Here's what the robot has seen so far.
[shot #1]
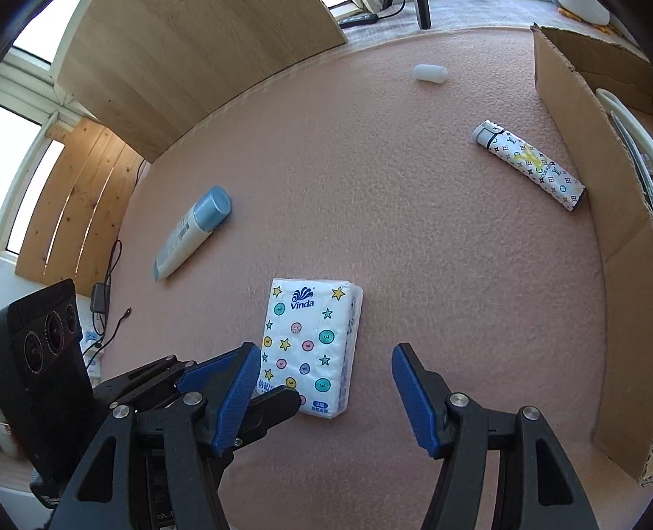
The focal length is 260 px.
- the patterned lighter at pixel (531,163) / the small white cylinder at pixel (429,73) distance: 12.1 centimeters.
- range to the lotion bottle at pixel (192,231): 22.8 centimeters.
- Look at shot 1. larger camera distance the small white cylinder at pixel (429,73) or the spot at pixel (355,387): The small white cylinder at pixel (429,73).
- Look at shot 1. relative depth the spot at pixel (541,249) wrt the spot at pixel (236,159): -15.6 centimeters.
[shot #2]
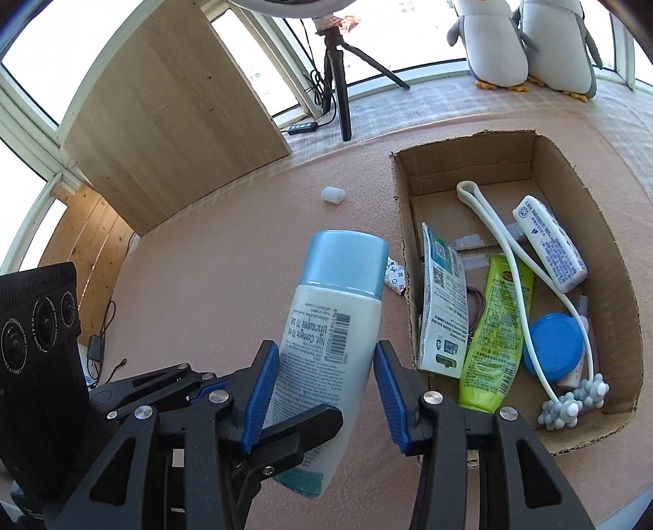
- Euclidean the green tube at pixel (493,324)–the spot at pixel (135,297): 60.7 centimeters.
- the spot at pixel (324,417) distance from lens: 9.2 centimeters.
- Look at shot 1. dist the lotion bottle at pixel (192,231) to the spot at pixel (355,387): 20.0 centimeters.
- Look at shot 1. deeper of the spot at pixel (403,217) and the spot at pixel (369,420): The spot at pixel (403,217).
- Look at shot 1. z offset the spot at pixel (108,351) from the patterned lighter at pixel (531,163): 24.3 centimeters.
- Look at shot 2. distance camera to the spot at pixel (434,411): 6.7 centimeters.
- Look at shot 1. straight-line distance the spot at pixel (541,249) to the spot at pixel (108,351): 61.4 centimeters.
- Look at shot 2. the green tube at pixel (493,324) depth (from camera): 16.0 centimeters.
